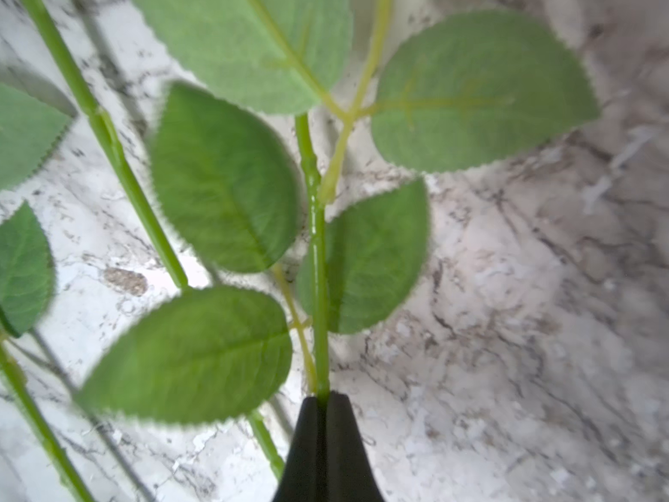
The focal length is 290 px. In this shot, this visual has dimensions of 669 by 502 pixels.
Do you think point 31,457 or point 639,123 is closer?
point 639,123

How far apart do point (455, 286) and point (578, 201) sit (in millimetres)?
44

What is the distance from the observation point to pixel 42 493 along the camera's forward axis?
12.9 cm

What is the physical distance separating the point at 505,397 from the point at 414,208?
0.073 metres

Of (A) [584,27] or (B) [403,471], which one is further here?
(B) [403,471]

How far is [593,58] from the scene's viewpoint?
8.7cm

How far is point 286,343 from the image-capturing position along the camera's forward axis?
0.110 metres

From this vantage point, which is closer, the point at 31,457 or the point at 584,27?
the point at 584,27

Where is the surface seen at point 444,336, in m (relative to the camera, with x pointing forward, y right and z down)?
(0.104, 0.039, 0.028)

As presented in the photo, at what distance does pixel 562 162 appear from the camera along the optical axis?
0.303ft

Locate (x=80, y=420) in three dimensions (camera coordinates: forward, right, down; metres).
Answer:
(0.119, -0.112, 0.070)

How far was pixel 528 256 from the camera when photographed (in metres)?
0.098

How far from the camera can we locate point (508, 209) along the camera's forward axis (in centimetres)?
9.5

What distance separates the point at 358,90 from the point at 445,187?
0.040 metres

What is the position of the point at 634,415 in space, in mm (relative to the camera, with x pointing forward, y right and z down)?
(107, 105, 54)

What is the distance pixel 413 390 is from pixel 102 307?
0.407ft

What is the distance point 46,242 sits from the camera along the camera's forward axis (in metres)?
0.103

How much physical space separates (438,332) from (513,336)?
0.025 meters

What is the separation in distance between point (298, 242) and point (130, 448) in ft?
0.378

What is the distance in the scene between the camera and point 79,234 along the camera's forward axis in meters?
0.103

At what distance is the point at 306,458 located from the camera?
68mm
